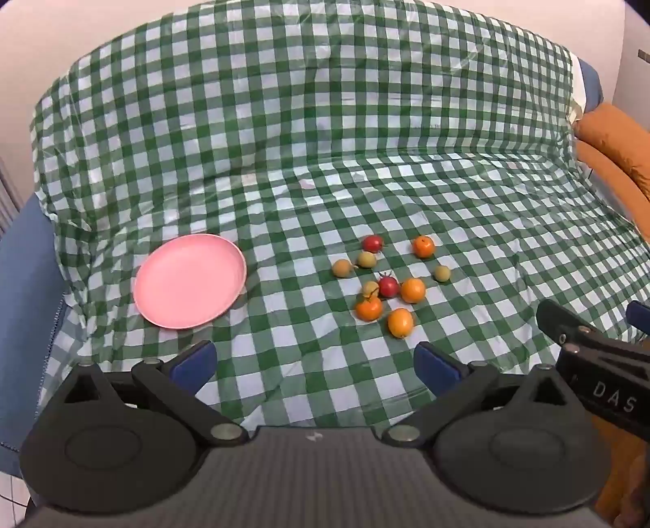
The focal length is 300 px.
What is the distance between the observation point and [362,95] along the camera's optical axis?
0.616 m

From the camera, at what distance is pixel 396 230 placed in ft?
1.820

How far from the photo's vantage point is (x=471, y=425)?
2.26 inches

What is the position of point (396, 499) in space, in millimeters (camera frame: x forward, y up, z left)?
(40, -40, -14)

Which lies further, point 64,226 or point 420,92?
point 420,92

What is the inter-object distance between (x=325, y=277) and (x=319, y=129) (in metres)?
0.376

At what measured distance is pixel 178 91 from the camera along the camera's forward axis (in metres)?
0.508

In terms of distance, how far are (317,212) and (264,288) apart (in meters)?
0.205

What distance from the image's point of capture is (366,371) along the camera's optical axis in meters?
0.373

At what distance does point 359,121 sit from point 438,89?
0.241m

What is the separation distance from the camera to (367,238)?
1.697 ft

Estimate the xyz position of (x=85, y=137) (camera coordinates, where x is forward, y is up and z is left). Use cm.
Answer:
(47.5, 29.8, 51.8)

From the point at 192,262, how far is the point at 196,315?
11.8 centimetres

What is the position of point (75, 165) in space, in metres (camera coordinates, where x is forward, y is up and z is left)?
(0.474, 0.233, 0.531)

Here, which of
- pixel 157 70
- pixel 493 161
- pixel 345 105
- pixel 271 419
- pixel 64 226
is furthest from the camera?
pixel 493 161

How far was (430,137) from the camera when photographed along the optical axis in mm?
715

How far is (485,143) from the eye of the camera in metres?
0.744

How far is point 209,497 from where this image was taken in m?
0.039

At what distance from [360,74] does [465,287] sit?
0.519 metres

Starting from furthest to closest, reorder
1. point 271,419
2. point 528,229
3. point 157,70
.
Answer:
point 528,229 > point 157,70 > point 271,419

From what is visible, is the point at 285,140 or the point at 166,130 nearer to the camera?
the point at 166,130

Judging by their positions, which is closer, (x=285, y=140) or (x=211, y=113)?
(x=211, y=113)

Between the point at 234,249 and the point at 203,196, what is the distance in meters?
0.207
